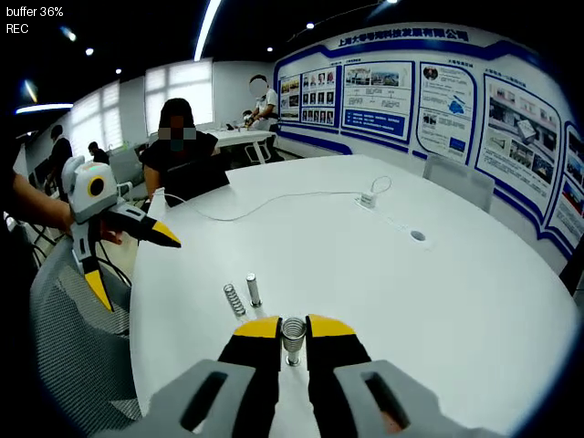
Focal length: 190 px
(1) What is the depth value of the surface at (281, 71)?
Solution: 3415 mm
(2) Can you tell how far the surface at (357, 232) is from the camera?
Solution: 402 mm
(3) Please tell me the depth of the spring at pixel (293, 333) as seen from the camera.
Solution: 110 mm
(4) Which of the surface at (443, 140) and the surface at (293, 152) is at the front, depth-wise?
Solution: The surface at (443, 140)
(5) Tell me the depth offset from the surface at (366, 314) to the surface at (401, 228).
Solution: 182 mm
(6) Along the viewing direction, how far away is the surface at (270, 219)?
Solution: 440 mm
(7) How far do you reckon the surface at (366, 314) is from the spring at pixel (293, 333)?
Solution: 170 mm
